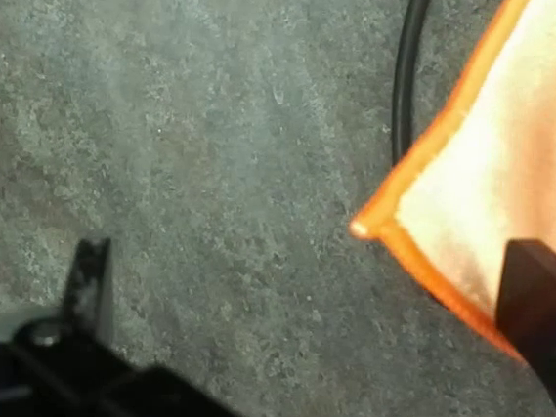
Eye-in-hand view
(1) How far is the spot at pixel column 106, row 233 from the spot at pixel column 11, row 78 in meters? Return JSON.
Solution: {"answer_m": 0.33}
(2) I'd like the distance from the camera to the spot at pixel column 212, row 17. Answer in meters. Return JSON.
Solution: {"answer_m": 1.16}
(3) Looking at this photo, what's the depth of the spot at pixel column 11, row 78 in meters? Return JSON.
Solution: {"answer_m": 1.24}
